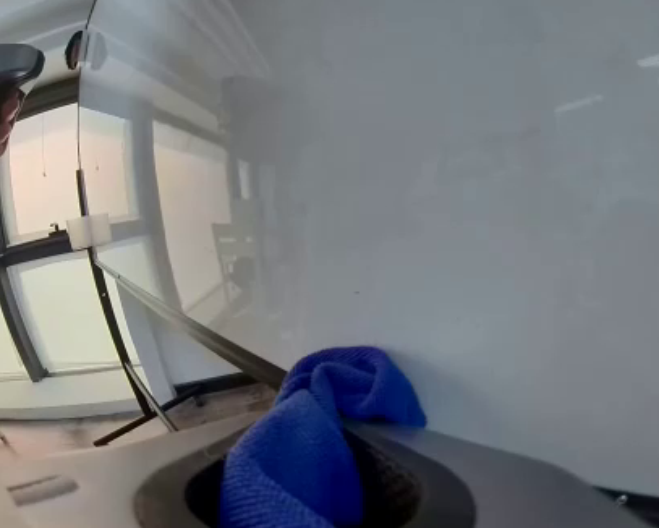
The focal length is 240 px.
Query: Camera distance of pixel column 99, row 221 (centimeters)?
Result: roughly 59.6 cm
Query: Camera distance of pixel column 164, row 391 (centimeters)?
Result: roughly 103.1 cm
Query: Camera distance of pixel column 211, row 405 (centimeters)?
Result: roughly 105.0 cm
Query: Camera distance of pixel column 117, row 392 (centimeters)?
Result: roughly 98.0 cm
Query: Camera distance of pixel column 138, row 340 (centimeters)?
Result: roughly 94.5 cm
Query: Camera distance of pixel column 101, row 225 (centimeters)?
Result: roughly 59.9 cm
